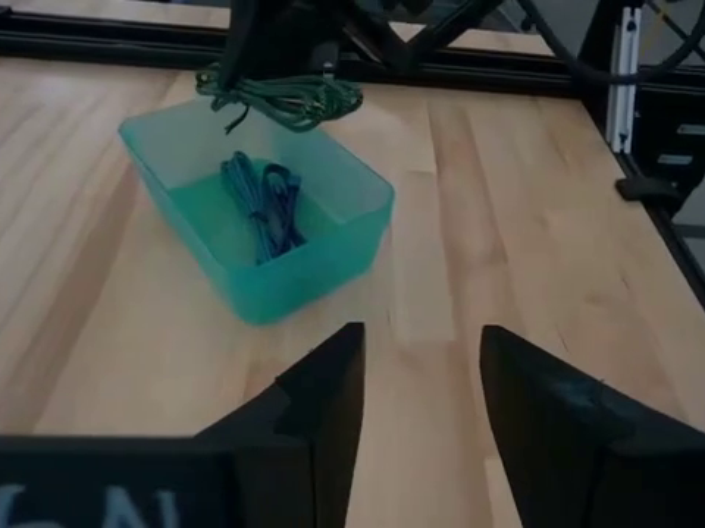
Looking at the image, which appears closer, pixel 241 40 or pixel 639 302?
pixel 241 40

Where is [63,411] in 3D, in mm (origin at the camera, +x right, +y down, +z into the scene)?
(-165, 85, 282)

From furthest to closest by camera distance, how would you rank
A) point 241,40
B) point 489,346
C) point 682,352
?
point 682,352
point 241,40
point 489,346

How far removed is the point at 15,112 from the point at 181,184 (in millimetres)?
211

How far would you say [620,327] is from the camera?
13.27 inches

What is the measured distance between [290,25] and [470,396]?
262 millimetres

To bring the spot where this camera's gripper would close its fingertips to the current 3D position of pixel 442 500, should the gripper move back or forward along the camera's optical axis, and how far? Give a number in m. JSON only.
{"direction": "forward", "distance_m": 0.147}

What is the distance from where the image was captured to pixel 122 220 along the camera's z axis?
38.8cm

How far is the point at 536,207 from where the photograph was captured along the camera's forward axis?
1.395 feet

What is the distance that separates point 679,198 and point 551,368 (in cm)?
46.6

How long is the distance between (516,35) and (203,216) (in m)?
0.519

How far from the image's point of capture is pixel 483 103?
0.546m

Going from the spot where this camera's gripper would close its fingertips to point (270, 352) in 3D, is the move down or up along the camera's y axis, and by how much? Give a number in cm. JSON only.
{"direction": "down", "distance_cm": 3.8}

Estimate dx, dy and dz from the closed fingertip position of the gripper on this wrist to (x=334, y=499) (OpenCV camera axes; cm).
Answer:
(-2.1, 1.7, -3.4)

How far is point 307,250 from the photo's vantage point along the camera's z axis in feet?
0.980

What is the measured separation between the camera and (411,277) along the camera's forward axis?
362 millimetres

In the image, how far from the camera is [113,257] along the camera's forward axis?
1.191 ft

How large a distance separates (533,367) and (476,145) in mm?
441

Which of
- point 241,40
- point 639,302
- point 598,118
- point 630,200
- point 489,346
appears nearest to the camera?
point 489,346

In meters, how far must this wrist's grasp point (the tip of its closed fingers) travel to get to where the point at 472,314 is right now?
0.243

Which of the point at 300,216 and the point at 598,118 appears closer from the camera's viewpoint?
the point at 300,216

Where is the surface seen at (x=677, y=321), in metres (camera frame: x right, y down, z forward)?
(0.248, 0.044, 0.343)

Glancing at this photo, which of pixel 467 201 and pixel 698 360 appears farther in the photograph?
pixel 467 201

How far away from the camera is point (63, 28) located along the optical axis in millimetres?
581

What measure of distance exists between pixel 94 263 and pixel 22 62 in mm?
344

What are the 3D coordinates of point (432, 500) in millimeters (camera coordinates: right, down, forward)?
(44, 130, 255)

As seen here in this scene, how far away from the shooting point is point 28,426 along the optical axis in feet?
0.906
